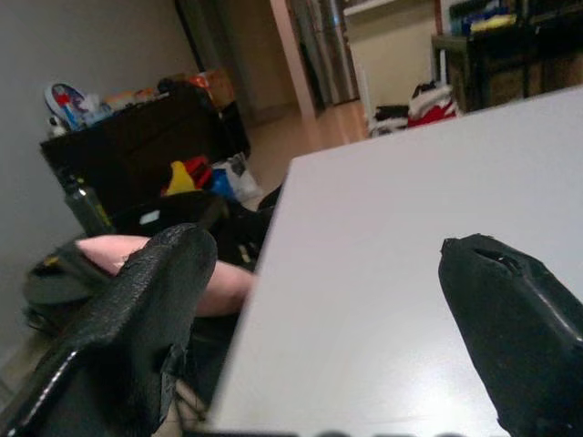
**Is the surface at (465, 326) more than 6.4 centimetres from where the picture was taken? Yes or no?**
Yes.

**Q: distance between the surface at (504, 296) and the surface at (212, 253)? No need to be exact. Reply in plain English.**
~7 centimetres

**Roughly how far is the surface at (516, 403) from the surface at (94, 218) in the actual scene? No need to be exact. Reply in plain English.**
About 146 centimetres, straight-line.

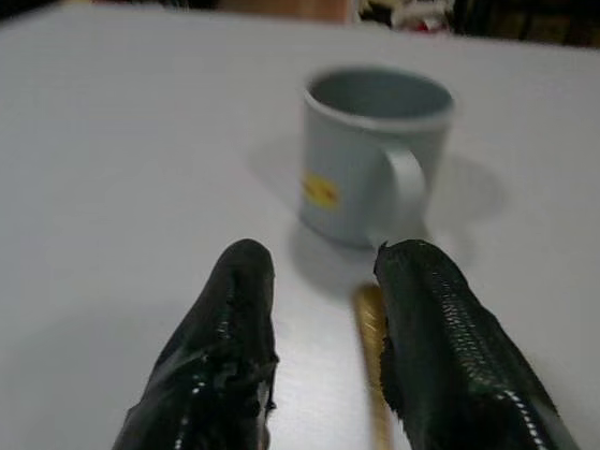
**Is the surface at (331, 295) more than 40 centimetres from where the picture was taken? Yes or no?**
No.

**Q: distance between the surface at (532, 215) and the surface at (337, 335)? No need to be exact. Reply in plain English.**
~16 centimetres

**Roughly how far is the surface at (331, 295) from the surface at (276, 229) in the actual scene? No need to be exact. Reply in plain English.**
About 6 centimetres, straight-line.

